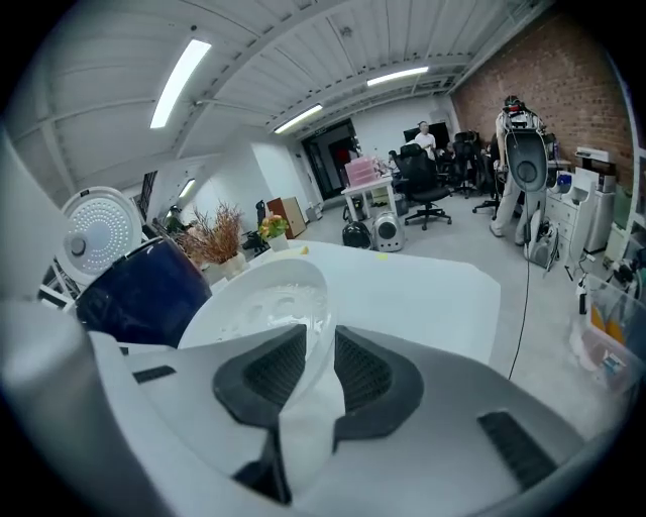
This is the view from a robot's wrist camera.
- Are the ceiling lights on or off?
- The ceiling lights are on.
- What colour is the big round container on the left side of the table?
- It is dark blue.
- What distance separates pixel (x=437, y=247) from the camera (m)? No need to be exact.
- 1.4 metres.
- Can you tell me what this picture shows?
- A gripper holds a white object over a white table in a bright workshop-like office with desks, office chairs, a brick wall and a couple of people in the background.
